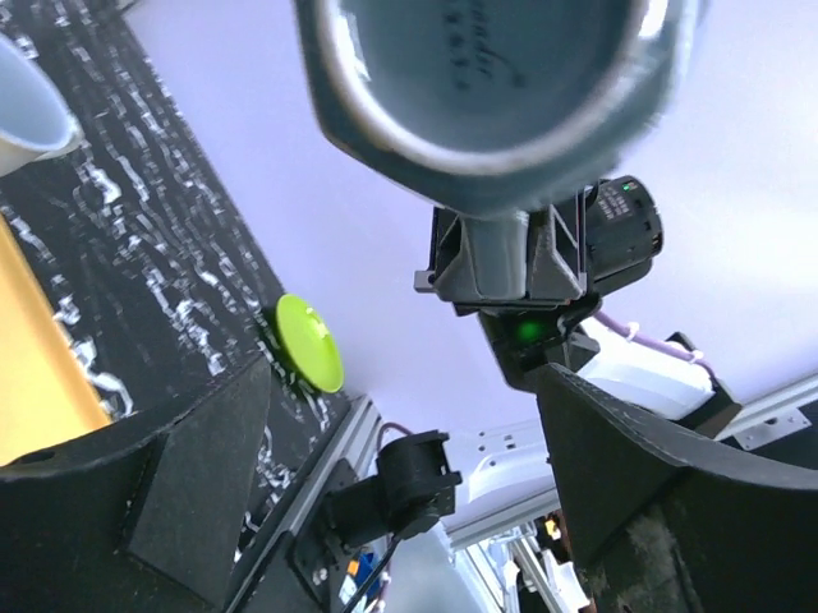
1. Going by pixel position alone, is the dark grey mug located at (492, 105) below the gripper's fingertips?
no
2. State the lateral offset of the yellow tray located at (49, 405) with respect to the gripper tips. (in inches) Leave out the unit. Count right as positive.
-8.9
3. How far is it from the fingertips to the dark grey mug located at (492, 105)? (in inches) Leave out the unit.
3.4
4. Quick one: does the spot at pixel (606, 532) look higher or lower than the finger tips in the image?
lower
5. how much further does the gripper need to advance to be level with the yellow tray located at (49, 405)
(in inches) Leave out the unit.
2.9
